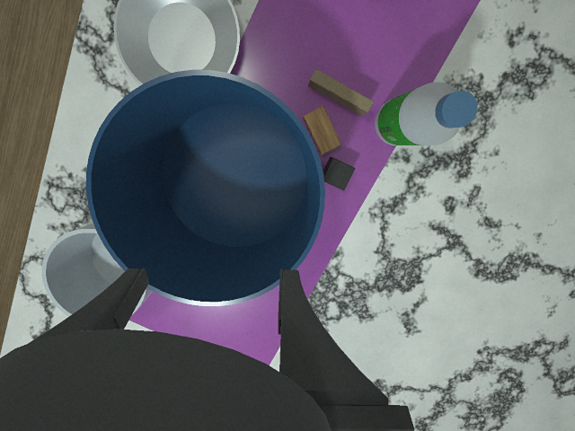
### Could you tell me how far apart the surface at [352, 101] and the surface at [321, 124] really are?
4.8 centimetres

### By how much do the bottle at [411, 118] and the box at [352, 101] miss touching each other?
1.8 centimetres

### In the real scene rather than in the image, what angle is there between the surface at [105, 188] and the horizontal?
89 degrees

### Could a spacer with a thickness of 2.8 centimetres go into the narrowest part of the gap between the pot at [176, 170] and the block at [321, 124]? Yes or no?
no

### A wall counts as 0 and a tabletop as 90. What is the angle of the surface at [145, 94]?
2 degrees

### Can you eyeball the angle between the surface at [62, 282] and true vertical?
1 degree

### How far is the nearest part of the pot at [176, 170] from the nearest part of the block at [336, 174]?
1.3 centimetres

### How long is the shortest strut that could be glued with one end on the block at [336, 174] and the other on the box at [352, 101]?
6.4 centimetres

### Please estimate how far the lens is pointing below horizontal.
78 degrees

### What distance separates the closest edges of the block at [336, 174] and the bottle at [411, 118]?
5.3 centimetres

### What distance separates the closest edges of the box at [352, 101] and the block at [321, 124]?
1.4 centimetres

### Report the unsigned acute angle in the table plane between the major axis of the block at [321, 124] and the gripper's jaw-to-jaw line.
63 degrees

